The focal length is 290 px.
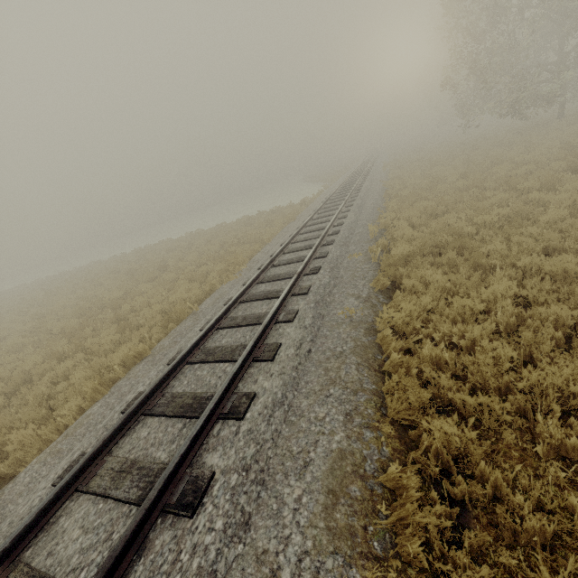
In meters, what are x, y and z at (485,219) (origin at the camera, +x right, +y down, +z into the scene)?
(5.66, -2.02, 8.33)

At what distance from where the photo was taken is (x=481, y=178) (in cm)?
1254

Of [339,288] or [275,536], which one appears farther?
[339,288]

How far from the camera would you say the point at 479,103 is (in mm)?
23578

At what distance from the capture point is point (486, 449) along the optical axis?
320 centimetres

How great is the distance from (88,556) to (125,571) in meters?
0.58

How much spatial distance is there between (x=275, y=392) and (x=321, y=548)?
2.01 metres

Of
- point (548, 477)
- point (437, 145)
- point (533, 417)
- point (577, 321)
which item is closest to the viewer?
point (548, 477)

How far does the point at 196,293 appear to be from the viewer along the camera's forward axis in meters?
10.6

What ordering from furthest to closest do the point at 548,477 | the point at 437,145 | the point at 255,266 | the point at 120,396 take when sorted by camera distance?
the point at 437,145 > the point at 255,266 > the point at 120,396 > the point at 548,477

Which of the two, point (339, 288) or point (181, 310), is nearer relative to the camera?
point (339, 288)

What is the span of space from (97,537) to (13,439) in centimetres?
385

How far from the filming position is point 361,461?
10.9 feet

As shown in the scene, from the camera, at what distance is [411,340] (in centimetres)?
511

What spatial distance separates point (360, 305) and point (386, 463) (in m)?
3.32

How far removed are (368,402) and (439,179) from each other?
15535mm

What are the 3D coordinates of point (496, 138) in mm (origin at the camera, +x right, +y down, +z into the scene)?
(15420, -11187, 21500)

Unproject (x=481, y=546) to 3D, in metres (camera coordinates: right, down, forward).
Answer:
(1.76, 2.35, 2.63)

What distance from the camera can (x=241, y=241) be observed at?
17.5 meters

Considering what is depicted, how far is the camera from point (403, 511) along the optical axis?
2652 millimetres

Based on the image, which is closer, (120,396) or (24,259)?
(120,396)
